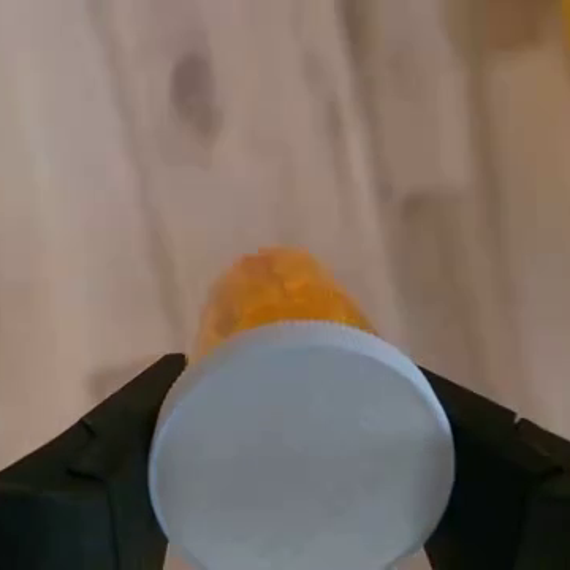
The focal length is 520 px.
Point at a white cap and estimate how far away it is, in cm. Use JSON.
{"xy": [301, 461], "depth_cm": 7.2}
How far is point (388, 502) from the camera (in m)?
0.07
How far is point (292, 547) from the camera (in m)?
0.08
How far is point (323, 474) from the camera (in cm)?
7.3
